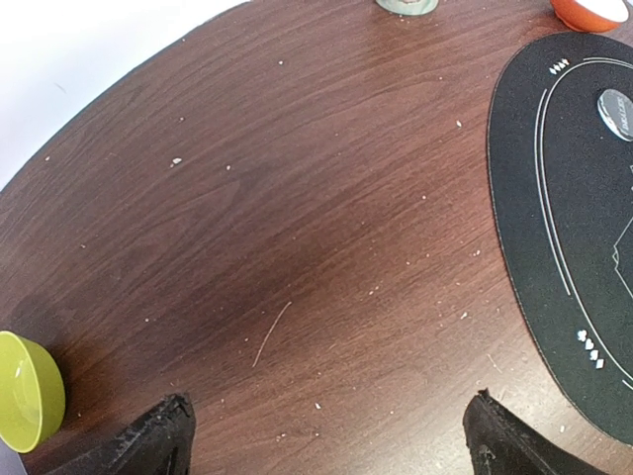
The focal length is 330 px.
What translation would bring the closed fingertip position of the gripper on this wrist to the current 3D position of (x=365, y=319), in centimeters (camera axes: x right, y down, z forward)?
(2.6, -0.2, 13.3)

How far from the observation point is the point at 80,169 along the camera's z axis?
289 millimetres

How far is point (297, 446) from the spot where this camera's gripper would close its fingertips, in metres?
0.148

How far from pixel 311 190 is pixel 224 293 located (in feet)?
0.337

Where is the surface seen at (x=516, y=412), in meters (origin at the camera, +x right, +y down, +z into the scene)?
(0.141, 0.122, 0.198)

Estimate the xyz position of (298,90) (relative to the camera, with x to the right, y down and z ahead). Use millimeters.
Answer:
(-25, -142, 279)

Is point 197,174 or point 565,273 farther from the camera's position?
point 197,174

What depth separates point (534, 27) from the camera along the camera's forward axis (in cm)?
28.1

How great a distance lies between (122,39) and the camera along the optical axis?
28.3 centimetres

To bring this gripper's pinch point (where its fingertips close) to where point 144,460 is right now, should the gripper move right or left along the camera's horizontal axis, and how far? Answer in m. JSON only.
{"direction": "left", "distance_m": 0.047}

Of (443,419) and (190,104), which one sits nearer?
(443,419)

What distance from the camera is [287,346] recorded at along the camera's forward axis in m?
0.227

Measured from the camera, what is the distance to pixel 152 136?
0.286 m

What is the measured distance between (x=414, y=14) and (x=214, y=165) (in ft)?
0.871

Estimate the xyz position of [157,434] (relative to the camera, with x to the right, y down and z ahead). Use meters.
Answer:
(-0.045, 0.050, 0.072)

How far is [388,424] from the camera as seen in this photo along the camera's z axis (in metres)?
0.207

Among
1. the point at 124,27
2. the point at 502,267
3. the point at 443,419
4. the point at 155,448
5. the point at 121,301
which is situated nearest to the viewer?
the point at 155,448

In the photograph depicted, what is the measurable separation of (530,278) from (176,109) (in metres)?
0.351

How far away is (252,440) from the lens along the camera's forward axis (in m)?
0.212

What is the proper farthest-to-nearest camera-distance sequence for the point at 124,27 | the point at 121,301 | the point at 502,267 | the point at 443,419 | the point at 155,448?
1. the point at 124,27
2. the point at 121,301
3. the point at 502,267
4. the point at 443,419
5. the point at 155,448

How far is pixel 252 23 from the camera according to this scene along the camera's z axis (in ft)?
1.025

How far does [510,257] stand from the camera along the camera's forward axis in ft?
0.733

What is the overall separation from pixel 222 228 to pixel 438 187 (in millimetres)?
172

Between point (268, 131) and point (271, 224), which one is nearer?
point (271, 224)

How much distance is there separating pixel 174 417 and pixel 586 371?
0.278 metres

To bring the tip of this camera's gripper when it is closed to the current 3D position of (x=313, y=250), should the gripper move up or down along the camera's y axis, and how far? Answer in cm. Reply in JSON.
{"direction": "up", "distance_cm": 5.0}

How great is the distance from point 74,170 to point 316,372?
330 mm
